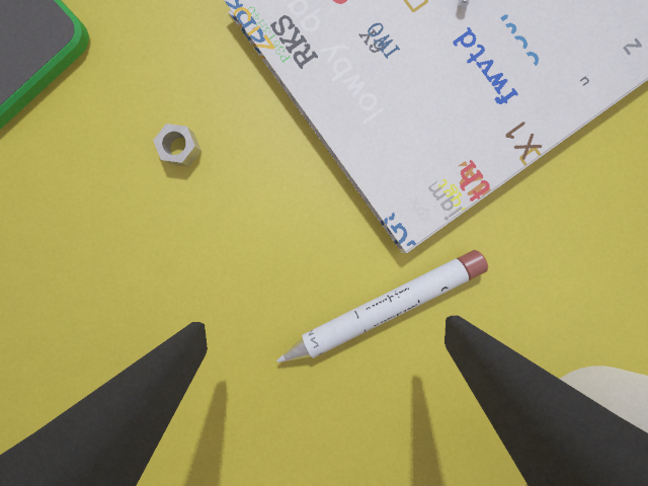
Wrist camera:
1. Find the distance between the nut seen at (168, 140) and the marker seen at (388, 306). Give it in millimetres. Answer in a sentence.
In the real scene, the nut seen at (168, 140) and the marker seen at (388, 306) are separated by 122 mm, point to point.
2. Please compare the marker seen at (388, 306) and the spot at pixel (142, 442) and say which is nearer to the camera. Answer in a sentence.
Comparing the marker seen at (388, 306) with the spot at pixel (142, 442), the nearer to the camera is the spot at pixel (142, 442).
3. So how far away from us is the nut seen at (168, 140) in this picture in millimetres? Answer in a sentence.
From the lens, the nut seen at (168, 140) is about 160 mm away.
